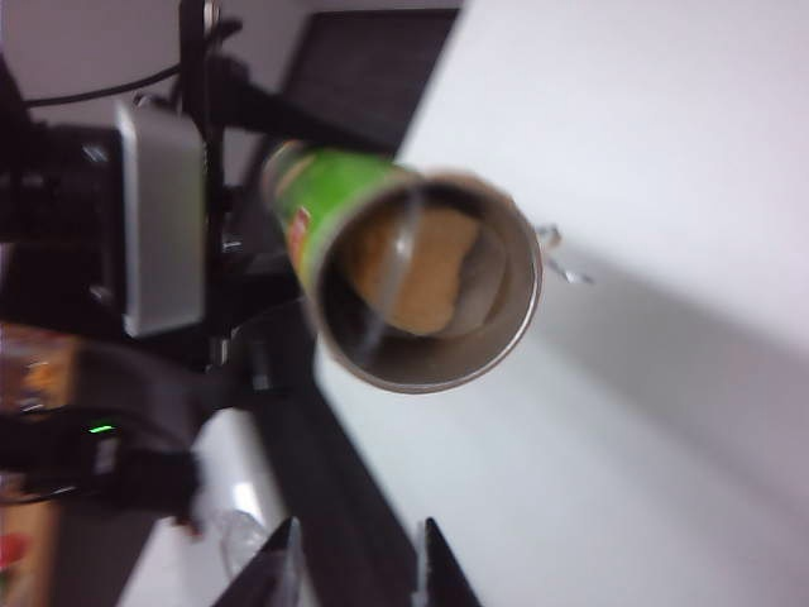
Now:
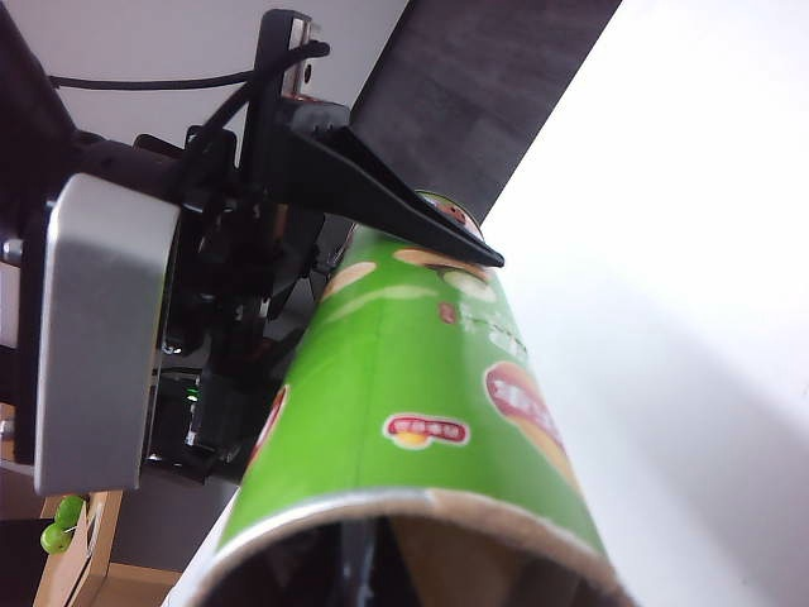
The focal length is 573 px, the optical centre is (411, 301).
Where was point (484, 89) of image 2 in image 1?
[377, 126]
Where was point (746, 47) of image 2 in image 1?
[550, 66]
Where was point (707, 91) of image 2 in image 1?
[525, 106]
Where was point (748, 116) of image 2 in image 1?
[555, 123]
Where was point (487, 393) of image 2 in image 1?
moved
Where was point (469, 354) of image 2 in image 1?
moved
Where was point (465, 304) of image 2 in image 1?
moved
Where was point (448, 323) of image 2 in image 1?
moved
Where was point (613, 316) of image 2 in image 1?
hidden
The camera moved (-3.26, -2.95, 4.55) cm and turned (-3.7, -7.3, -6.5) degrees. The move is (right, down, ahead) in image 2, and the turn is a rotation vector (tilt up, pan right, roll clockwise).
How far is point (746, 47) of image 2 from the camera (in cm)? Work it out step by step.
In image 1: (550, 66)
Lens distortion: small
Without the rotation = (550, 66) rotated by (3.7, 7.3, 6.5) degrees = (666, 33)
Parallax in x = 666 − 746 = -80 px
Pixels from centre = 666 − 411 = 255 px
Depth = (focal length × move right − pixels from centre × move ahead) ÷ parallax = (573 × (-3.26) − 255 × 4.55) ÷ (-80) = (-1867.98 − 1160.25) ÷ (-80) = -3028.23 ÷ (-80) = 37.9 cm
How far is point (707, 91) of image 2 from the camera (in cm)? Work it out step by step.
In image 1: (525, 106)
Lens distortion: small
Without the rotation = (525, 106) rotated by (3.7, 7.3, 6.5) degrees = (632, 75)
Parallax in x = 632 − 707 = -75 px
Pixels from centre = 632 − 411 = 221 px
Depth = (focal length × move right − pixels from centre × move ahead) ÷ parallax = (573 × (-3.26) − 221 × 4.55) ÷ (-75) = (-1867.98 − 1005.55) ÷ (-75) = -2873.53 ÷ (-75) = 38.3 cm
